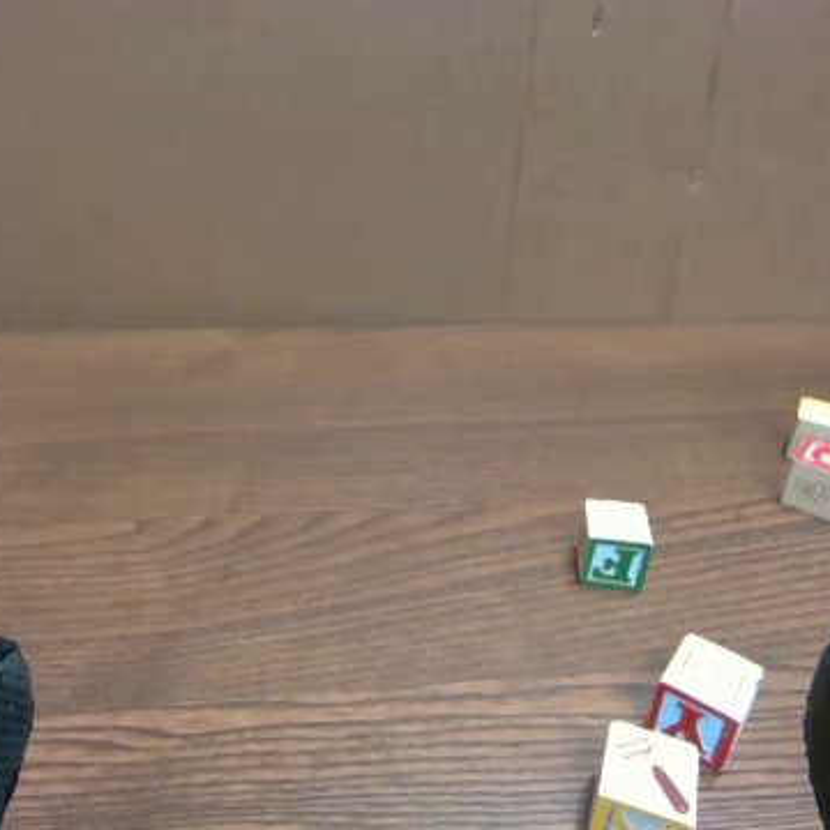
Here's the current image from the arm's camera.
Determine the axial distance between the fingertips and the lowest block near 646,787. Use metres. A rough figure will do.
Approx. 0.09 metres.
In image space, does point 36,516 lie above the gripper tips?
Yes.
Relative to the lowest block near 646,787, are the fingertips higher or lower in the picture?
In the picture, the fingertips appear higher than the lowest block near 646,787.
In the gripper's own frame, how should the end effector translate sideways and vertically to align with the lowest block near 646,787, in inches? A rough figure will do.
It's 3 inches right and 5 inches down in the gripper's frame.
